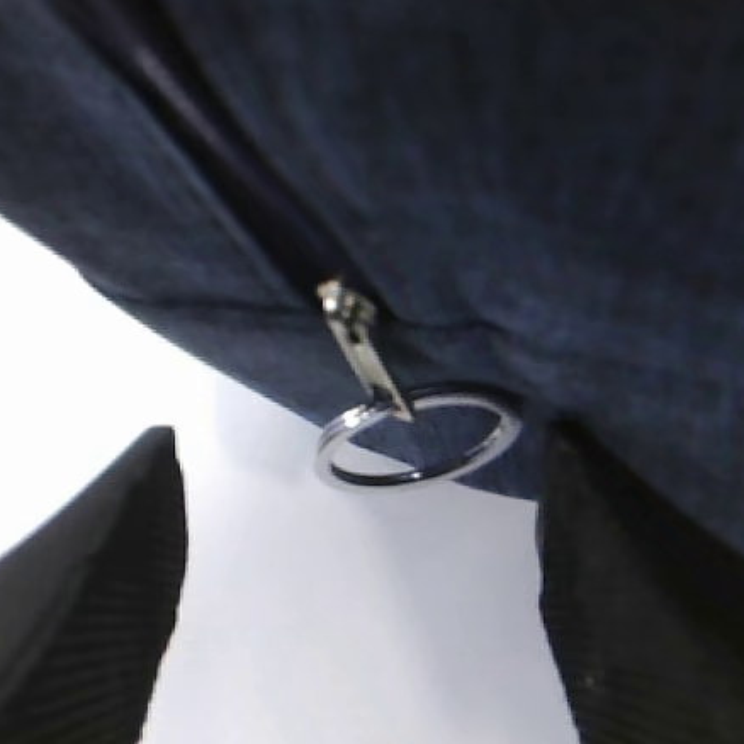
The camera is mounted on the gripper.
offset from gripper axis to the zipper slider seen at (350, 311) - 0 centimetres left; 3 centimetres up
